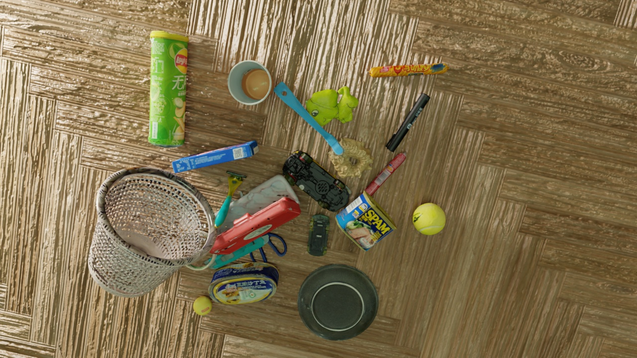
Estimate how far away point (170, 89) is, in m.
0.864
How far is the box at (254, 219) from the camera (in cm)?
92.9
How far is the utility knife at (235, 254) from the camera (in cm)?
97.7
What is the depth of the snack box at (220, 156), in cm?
91.3
